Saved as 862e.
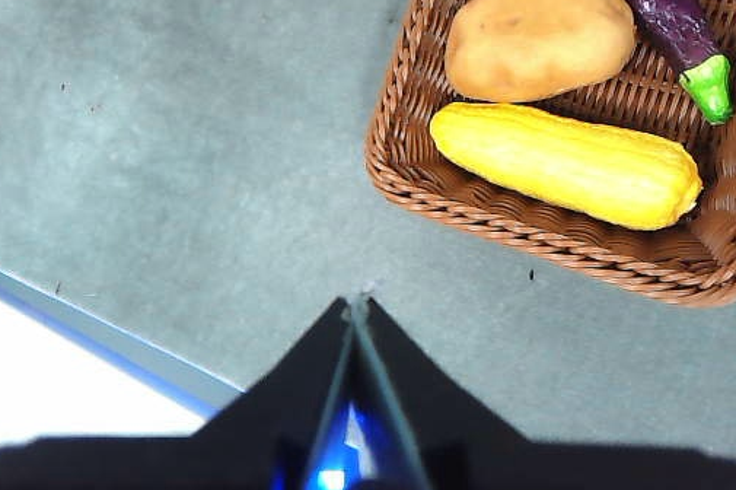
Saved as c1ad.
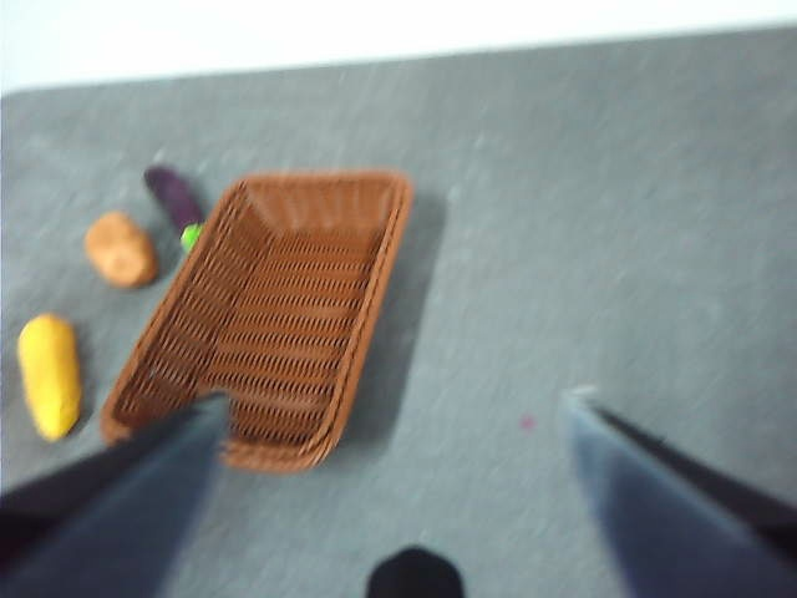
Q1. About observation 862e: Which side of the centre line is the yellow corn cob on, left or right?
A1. Right.

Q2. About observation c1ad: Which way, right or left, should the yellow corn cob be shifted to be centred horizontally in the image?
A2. Right.

